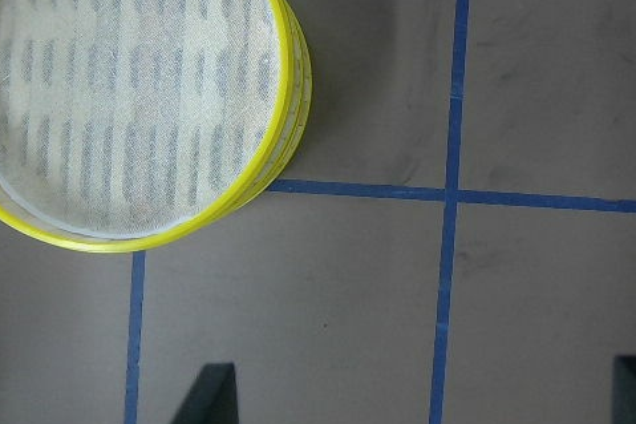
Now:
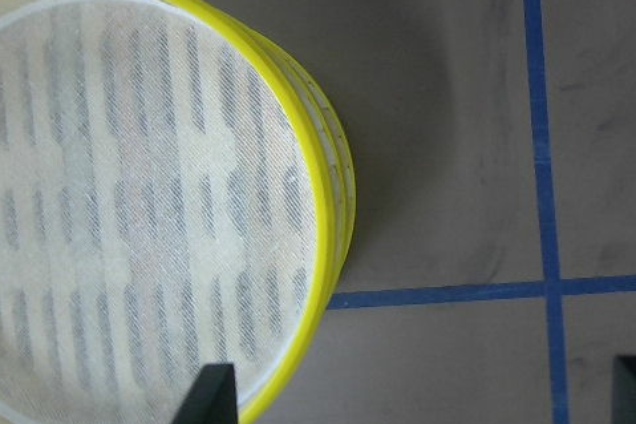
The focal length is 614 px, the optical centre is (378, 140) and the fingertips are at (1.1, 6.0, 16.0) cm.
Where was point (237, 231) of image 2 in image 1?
[219, 93]
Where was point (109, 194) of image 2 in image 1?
[127, 53]
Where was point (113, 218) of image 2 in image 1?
[128, 71]
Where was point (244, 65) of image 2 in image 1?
out of view
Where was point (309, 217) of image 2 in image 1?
[273, 90]
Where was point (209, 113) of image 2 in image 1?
[211, 5]
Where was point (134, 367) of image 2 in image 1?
[125, 185]
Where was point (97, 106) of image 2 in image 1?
out of view
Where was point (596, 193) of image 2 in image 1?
[493, 127]
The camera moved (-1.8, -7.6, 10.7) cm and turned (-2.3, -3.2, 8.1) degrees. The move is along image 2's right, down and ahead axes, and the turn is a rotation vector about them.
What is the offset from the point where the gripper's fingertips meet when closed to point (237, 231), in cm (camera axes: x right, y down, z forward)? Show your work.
Match in image 1: (219, 93)
Lens distortion: small
With the camera's turn undone = (219, 93) rotated by (2.3, 3.2, -8.1) degrees = (248, 89)
Shift in y = 89 - 231 = -142 px
Pixels from centre = 89 - 140 = -51 px
Depth = (focal length * move down - pixels from centre * move ahead) / shift = (614 * (-7.6) - (-51) * 10.7) / (-142) = (-4666.4 - (-545.7)) / (-142) = -4120.7 / (-142) = 29.0 cm
Right of the camera = (x - centre x) * depth / focal length = (237 - 378) * 29.0 / 614 = -6.7 cm
Down from the camera = (y - centre y) * depth / focal length = (231 - 140) * 29.0 / 614 = 4.3 cm
From the fingertips = (right, down, depth) - fingertips = (-6.7, 4.3, 29.0) - (1.1, 6.0, 16.0) = (-7.8, -1.7, 13.0) cm
Between the fingers? no
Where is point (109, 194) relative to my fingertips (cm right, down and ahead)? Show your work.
Match in image 1: (127, 53)
Lens distortion: small
With the camera's turn undone = (127, 53) rotated by (2.3, 3.2, -8.1) degrees = (154, 63)
Shift in y = 63 - 194 = -131 px
Pixels from centre = 63 - 140 = -77 px
Depth = (focal length * move down - pixels from centre * move ahead) / shift = (614 * (-7.6) - (-77) * 10.7) / (-131) = (-4666.4 - (-823.9)) / (-131) = -3842.5 / (-131) = 29.3 cm
Right of the camera = (x - centre x) * depth / focal length = (109 - 378) * 29.3 / 614 = -12.8 cm
Down from the camera = (y - centre y) * depth / focal length = (194 - 140) * 29.3 / 614 = 2.6 cm
From the fingertips = (right, down, depth) - fingertips = (-12.8, 2.6, 29.3) - (1.1, 6.0, 16.0) = (-13.9, -3.4, 13.3) cm
Between the fingers? no
